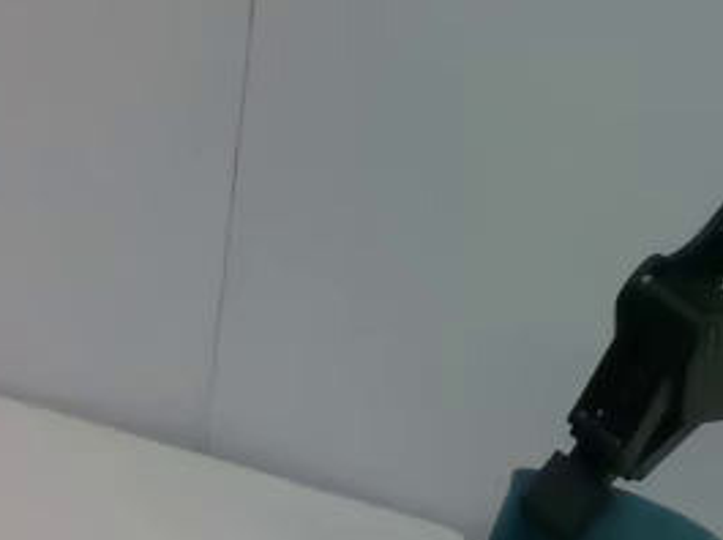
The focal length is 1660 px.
please estimate depth for the surface at [156, 274]
Round it.
Answer: 1.01 meters
Tell me the distance between the camera and the surface at [192, 225]. Round it.
Answer: 0.99 meters
how far is it the surface at [156, 274] to the surface at [77, 257]
Round it.
Answer: 0.06 meters
Can you measure the surface at [192, 225] to the surface at [514, 285]? Round it.
Answer: 0.21 meters
